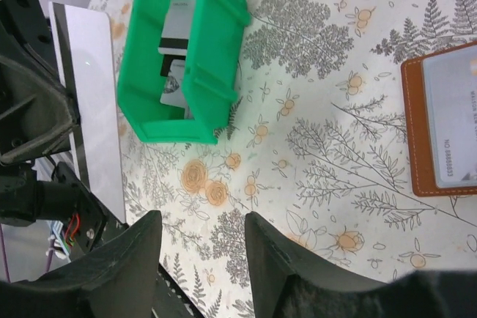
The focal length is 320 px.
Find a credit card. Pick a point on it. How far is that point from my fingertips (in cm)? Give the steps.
Where the fingertips would meet: pixel (202, 218), depth ≈ 14.9 cm
Credit card: pixel (467, 73), depth ≈ 20.8 cm
Forward = object depth - fingertip depth = 20.8 - 14.9 = 5.9 cm
Right of the fingertips ≈ 17.6 cm
Down from the fingertips ≈ -8.9 cm
Straight-line distance = √(forward² + right² + down²) = √(5.9² + 17.6² + (-8.9)²) = 20.6 cm
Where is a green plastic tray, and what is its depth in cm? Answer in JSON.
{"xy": [221, 18], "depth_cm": 32.0}
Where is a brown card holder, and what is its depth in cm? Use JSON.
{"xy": [418, 131], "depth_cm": 22.3}
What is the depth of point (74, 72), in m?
0.132
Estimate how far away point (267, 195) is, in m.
0.306
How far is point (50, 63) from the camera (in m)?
0.164
